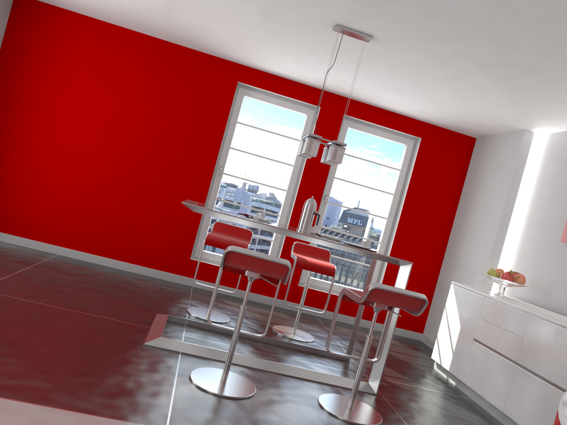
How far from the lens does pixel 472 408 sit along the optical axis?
3.87 meters

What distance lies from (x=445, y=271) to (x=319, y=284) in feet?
5.05

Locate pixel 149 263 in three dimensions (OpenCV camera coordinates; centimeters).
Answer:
(-152, 57, 555)

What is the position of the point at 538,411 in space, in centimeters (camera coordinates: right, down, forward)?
(173, 135, 332)

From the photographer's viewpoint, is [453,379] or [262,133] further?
[262,133]

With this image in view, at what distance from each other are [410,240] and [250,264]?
11.9 ft

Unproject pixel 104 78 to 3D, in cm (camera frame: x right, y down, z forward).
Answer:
(-196, -147, 539)

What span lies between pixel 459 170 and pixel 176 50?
365cm

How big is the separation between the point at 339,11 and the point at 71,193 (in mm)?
3533

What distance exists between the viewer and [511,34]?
3163mm

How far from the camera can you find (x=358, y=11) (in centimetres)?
343

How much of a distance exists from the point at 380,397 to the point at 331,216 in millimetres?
2742

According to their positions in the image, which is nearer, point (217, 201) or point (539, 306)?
point (539, 306)

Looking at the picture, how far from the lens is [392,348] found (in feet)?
17.1

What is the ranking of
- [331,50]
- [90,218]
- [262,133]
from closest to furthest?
[331,50] < [90,218] < [262,133]

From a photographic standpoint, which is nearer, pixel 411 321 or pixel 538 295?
pixel 538 295

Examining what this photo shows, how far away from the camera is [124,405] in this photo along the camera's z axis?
2.40 m

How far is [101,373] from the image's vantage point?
2.69 metres

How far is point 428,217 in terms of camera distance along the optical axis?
6.02m

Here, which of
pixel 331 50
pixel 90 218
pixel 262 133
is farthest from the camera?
pixel 262 133

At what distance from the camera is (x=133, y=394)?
8.34 feet

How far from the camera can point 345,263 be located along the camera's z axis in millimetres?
6023

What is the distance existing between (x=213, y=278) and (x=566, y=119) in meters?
3.95
